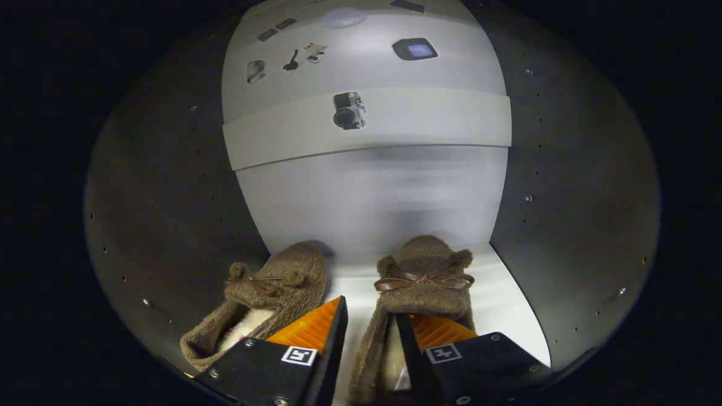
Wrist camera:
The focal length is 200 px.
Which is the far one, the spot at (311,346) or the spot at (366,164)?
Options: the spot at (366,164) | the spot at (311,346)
the spot at (366,164)

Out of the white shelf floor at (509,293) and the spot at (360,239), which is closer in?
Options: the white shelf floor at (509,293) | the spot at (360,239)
the white shelf floor at (509,293)

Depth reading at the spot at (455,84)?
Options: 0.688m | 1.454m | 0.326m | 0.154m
0.154m

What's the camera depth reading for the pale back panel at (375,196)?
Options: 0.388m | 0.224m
0.224m

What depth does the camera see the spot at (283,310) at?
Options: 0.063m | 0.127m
0.127m

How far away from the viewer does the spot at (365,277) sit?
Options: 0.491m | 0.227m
0.227m

